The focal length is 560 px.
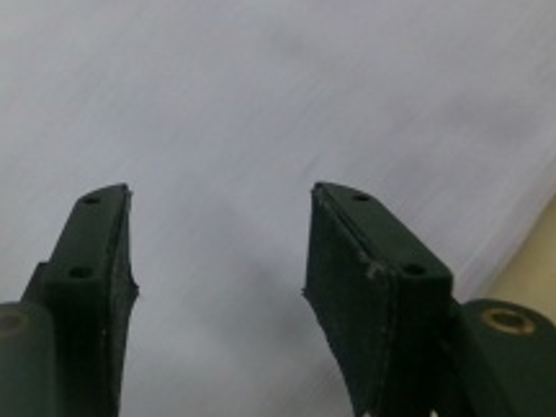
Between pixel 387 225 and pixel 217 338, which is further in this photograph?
pixel 217 338

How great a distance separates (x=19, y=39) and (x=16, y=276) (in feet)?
0.32

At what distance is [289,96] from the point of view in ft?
0.62

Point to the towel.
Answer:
(78, 52)

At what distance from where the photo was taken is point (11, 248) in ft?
0.53

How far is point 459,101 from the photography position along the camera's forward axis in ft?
0.60

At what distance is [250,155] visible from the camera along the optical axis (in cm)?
17.8

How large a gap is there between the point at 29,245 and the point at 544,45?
17.3 cm

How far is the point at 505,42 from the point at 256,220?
0.330 feet

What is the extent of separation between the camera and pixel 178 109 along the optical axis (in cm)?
18.5

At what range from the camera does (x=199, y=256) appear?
0.531ft

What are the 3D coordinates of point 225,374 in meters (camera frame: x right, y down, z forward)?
(-0.014, 0.044, 0.148)

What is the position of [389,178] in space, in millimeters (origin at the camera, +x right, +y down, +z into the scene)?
(32, -9, 176)

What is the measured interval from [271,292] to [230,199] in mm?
31

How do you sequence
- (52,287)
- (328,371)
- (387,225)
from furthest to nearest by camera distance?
(328,371), (387,225), (52,287)

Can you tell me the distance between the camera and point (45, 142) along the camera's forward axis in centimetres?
17.9

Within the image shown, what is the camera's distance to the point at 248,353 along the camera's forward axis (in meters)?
0.15

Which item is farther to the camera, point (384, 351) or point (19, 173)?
point (19, 173)
